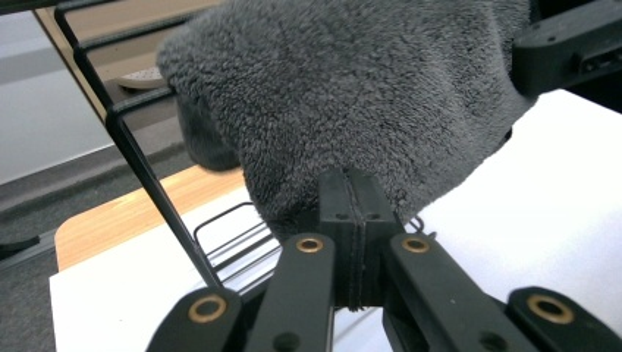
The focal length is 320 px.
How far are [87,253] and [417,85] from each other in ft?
1.365

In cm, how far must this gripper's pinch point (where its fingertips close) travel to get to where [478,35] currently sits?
9.0

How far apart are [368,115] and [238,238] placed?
299 mm

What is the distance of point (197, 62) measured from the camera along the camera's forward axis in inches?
3.03

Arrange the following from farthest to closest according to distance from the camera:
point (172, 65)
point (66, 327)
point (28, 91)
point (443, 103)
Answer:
point (28, 91) → point (66, 327) → point (443, 103) → point (172, 65)

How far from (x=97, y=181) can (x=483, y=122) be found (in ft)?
4.824

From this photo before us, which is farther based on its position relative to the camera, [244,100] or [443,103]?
[443,103]

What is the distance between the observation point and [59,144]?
1.191 metres

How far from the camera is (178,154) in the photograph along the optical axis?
4.519ft

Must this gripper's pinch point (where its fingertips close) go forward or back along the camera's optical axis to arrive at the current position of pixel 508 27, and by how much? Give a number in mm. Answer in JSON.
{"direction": "forward", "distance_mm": 23}

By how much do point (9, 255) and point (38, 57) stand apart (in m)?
0.652

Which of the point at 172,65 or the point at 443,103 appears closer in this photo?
the point at 172,65

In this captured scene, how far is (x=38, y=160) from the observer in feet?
3.869

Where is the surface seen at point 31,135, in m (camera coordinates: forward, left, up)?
(1.119, 0.992, 0.144)

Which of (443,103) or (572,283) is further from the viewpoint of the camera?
(572,283)

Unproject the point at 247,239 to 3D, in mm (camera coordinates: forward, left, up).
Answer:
(365, 74, -73)

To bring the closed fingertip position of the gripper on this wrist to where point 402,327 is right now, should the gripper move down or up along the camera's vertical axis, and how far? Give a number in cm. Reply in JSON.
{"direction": "down", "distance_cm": 2.5}

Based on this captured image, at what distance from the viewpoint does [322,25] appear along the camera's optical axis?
0.103 m

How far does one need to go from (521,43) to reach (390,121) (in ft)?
0.245

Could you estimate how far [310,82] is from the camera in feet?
0.294

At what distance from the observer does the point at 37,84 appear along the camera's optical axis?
3.426ft

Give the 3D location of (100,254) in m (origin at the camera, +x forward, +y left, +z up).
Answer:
(0.354, 0.236, -0.088)

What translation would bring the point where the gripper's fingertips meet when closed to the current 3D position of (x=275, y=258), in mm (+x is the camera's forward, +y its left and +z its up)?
(234, 49, -83)

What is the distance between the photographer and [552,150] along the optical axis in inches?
18.11

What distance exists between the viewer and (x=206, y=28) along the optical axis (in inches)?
3.08

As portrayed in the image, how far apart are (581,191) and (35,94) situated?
1.458 m

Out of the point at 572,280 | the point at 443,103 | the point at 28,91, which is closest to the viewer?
the point at 443,103
